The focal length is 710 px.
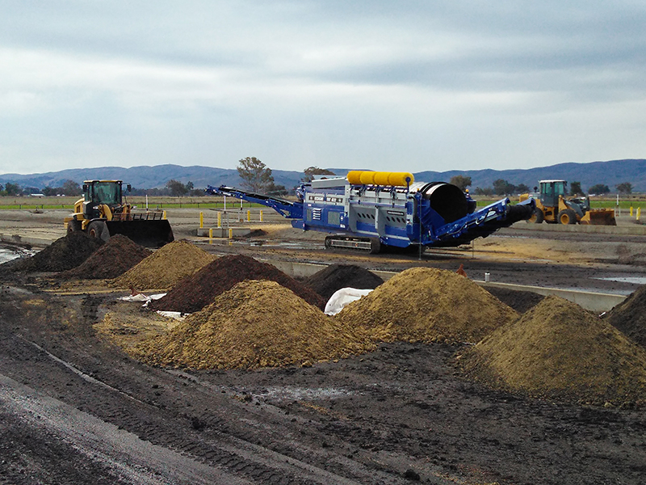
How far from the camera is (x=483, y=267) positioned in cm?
2220

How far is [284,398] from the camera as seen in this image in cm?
823

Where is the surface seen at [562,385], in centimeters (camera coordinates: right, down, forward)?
(282, 169, 841)

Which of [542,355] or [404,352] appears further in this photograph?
[404,352]

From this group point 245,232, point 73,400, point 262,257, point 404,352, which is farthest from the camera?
point 245,232

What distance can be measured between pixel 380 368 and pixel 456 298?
2882 millimetres

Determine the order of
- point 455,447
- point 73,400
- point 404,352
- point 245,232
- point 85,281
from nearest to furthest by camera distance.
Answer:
point 455,447 < point 73,400 < point 404,352 < point 85,281 < point 245,232

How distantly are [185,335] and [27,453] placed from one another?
425 centimetres

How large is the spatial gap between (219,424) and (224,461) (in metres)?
1.04

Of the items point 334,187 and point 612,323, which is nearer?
point 612,323

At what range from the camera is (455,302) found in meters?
12.1

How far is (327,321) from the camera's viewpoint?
36.6ft

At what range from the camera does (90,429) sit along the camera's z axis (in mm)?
7035

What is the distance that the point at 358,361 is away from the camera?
33.3 ft

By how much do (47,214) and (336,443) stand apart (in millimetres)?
54524

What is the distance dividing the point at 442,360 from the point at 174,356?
12.5ft

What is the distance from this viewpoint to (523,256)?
26562mm

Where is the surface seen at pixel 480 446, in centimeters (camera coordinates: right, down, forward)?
(146, 190, 666)

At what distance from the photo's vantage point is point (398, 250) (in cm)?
2625

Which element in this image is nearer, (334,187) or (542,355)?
(542,355)

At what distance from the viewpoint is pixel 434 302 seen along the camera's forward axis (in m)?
12.2

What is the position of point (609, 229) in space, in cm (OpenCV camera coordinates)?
(1401, -61, 3500)

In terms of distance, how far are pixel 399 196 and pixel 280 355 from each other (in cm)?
1492
